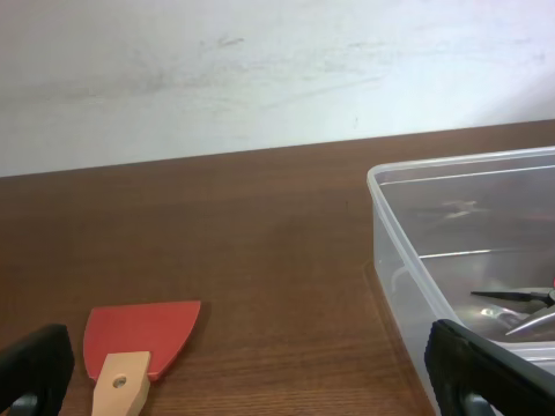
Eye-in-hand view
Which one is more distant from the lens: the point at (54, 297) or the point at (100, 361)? The point at (54, 297).
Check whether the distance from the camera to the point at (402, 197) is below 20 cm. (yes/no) No.
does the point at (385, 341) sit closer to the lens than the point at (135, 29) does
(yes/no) Yes.
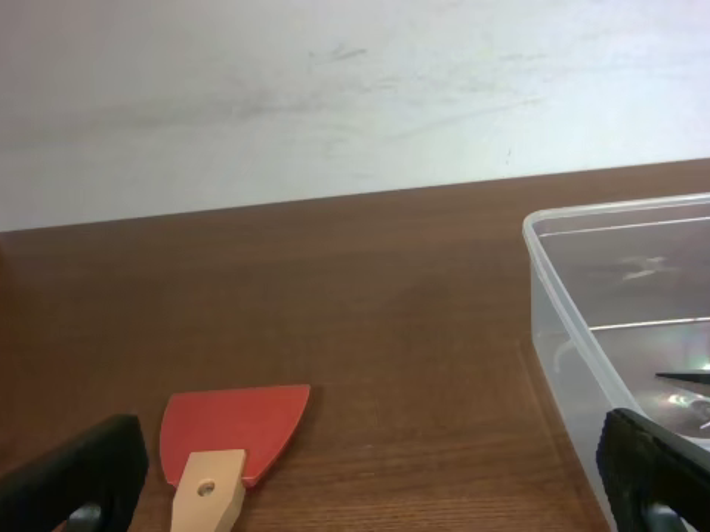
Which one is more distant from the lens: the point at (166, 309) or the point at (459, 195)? The point at (459, 195).
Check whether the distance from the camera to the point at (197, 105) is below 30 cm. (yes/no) No.
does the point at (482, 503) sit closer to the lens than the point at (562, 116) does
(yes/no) Yes.
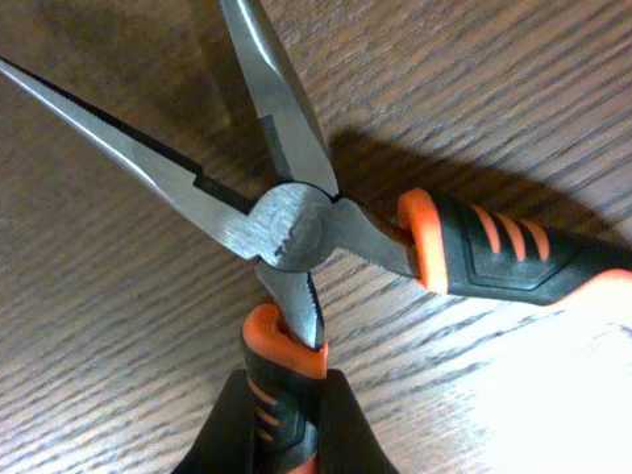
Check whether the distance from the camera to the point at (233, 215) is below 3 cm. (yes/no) No.
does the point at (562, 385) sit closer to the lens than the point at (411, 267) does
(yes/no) No.
